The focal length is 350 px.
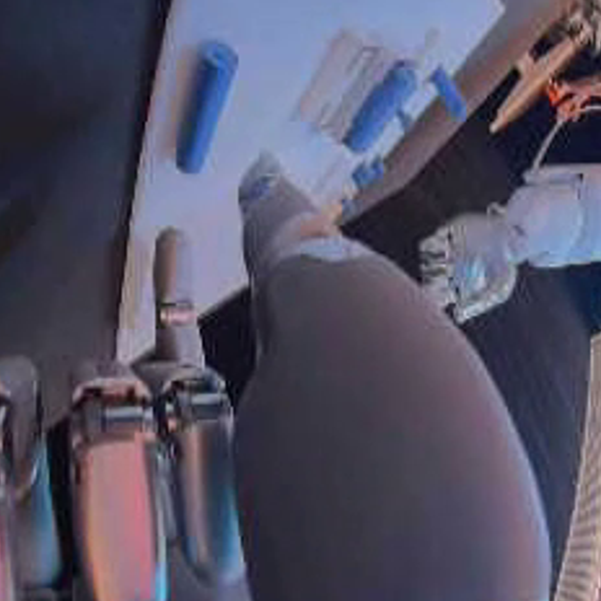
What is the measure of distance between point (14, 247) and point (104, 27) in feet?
0.285

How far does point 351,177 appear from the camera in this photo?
1.317 feet

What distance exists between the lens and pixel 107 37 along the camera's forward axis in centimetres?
8.8

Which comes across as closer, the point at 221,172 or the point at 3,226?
the point at 3,226

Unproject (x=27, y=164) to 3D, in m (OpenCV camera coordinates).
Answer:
(-0.096, -0.042, 0.096)

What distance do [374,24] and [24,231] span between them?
0.682ft

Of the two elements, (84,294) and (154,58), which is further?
(84,294)

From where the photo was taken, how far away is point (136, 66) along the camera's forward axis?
10.6 cm

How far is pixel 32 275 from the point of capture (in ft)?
0.451

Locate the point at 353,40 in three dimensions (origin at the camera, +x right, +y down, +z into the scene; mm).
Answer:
(32, -115, 172)

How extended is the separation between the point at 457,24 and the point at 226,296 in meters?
0.369

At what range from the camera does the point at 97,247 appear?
0.545 ft

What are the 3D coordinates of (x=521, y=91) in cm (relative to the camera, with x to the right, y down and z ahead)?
(109.6, -81.1, 141.7)

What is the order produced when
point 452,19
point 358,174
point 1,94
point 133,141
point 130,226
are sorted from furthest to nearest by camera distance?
point 358,174
point 452,19
point 130,226
point 133,141
point 1,94

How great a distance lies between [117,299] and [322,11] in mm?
201

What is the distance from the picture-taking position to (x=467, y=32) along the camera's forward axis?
290 mm

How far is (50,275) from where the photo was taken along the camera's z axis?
149mm

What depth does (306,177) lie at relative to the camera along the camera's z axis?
12.27 inches

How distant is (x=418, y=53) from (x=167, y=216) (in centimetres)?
22.2

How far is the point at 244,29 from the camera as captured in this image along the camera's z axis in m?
0.127

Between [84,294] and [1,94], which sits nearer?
[1,94]

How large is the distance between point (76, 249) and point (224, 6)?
0.390 ft

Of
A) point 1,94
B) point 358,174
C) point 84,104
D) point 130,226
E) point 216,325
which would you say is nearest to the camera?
point 1,94
